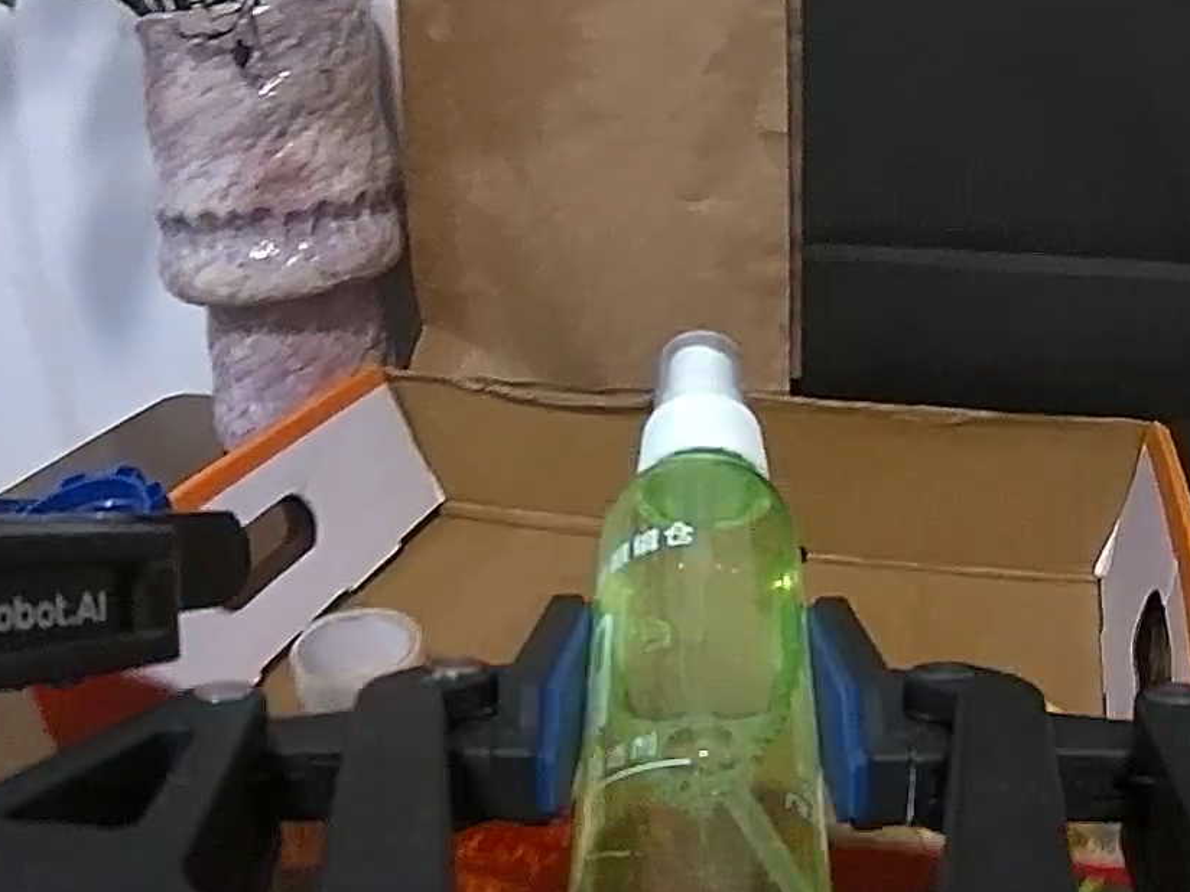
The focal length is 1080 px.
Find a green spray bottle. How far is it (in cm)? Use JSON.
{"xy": [701, 794], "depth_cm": 10.1}
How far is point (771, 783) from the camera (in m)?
0.103
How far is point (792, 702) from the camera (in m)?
0.112
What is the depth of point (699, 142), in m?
0.465
